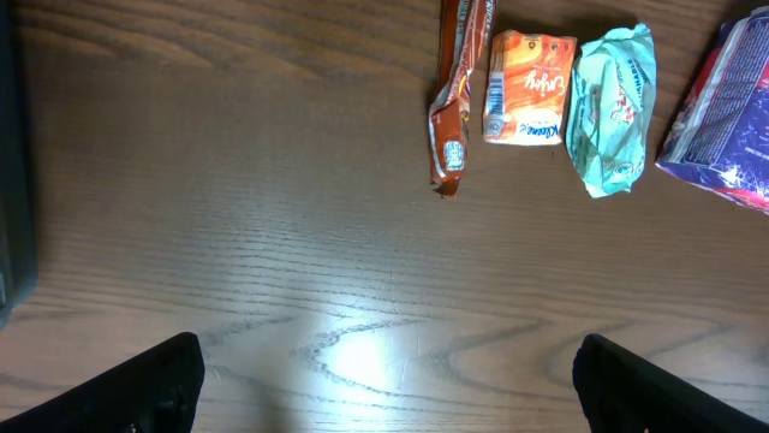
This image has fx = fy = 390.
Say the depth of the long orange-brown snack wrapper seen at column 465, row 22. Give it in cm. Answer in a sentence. The z-distance from the camera to the long orange-brown snack wrapper seen at column 465, row 22 is 24.7 centimetres.
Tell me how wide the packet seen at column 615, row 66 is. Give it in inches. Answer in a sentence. Width-wise, the packet seen at column 615, row 66 comes in at 2.1 inches.
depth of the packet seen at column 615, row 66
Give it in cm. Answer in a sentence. The packet seen at column 615, row 66 lies at roughly 25.5 centimetres from the camera.
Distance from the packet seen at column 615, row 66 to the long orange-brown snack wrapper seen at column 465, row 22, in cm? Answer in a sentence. Taking depth into account, the long orange-brown snack wrapper seen at column 465, row 22 and the packet seen at column 615, row 66 are 10.4 centimetres apart.
